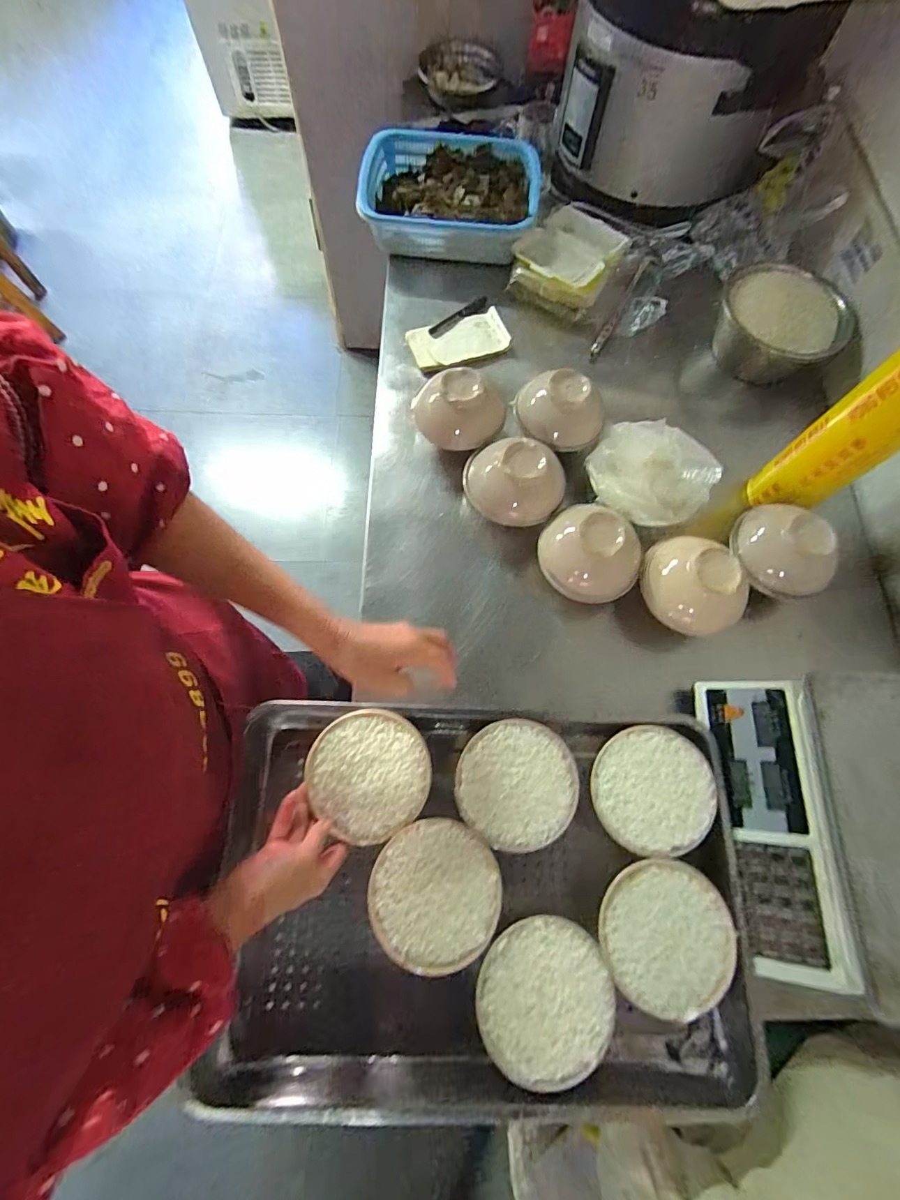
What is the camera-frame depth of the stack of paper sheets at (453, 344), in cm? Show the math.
Edges: (411, 355), (507, 328)
True span across the view ≈ 17.9 cm
Apparent span = sqrt((507 - 411)^2 + (355 - 328)^2) = 100 px
Focal length ≈ 450 px
Depth = focal length * true span / apparent span = 450 * 17.9 / 100 = 80.5 cm
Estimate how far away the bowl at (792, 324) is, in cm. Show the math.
Edges: (716, 323), (855, 323)
True span across the view ≈ 24.2 cm
Apparent span = 855 - 716 = 139 px
Depth = focal length * true span / apparent span = 450 * 24.2 / 139 = 78.3 cm
